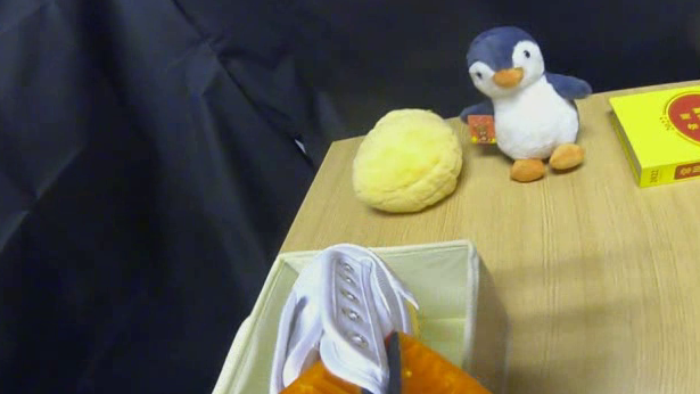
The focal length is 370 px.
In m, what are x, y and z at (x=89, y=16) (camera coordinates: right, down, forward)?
(-0.636, -0.476, 0.624)

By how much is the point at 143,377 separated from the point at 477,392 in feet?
3.04

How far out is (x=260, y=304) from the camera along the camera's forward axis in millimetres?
310

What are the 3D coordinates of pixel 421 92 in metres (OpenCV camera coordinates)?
(0.160, -0.270, 0.803)

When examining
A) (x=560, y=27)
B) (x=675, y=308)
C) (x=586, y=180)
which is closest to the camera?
(x=675, y=308)

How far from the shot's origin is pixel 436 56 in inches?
27.69

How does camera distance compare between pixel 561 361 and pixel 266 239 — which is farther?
pixel 266 239

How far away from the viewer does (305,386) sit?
0.336 feet

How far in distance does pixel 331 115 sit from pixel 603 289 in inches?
32.61

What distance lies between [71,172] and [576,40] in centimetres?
105.3

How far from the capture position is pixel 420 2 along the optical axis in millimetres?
609

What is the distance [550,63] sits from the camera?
599 mm

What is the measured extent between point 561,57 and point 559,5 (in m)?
0.12

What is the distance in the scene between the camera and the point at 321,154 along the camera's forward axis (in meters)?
1.06

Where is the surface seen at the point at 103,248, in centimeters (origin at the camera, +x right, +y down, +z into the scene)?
(-54.9, 13.5, 69.1)

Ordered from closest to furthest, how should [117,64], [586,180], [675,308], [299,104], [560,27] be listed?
[675,308] → [586,180] → [560,27] → [117,64] → [299,104]

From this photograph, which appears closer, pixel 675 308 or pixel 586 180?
pixel 675 308

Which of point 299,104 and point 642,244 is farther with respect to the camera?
point 299,104

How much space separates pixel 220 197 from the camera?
0.92 m

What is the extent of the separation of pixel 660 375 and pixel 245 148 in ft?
3.23

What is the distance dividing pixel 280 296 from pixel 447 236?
24.0 cm

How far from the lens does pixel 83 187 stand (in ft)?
2.18

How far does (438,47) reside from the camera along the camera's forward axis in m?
0.68
